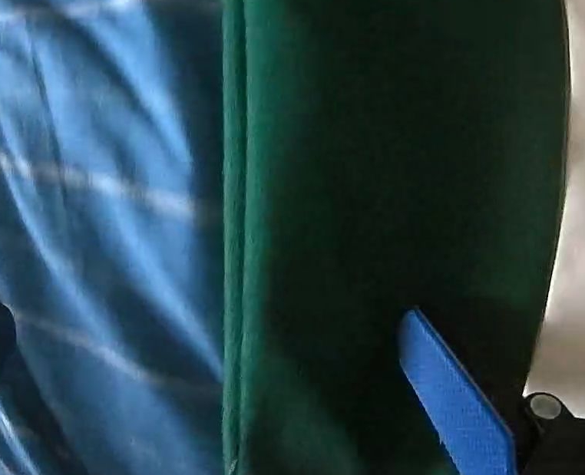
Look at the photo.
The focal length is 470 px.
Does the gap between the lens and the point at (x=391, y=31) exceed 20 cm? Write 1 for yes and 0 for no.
0
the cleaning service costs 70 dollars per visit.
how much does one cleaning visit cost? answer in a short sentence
one visit costs 70 dollars.
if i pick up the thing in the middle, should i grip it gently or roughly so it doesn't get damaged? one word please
gently
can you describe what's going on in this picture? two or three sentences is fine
a dark green item with a layered edge runs down the middle of the view, next to wrinkled blue cloth with pale stripes on the left. a pale surface shows along the right side. a blue gripper finger with a black mount reaches in from the lower right.
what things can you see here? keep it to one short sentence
i can see striped blue cloth, a dark green item, a pale surface and a blue and black gripper finger.
